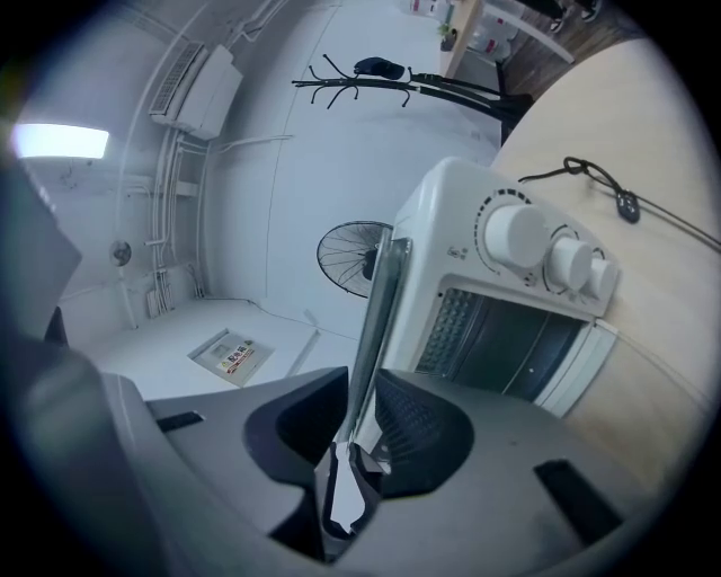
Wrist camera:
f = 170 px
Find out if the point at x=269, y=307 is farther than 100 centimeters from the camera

Yep.

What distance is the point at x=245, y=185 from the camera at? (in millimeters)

1378 millimeters.

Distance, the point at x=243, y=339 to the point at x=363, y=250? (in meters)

1.269 meters.

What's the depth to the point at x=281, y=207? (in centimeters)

142.4 centimeters.

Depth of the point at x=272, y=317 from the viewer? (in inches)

64.4 inches.

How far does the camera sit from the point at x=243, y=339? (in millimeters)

1277 millimeters.

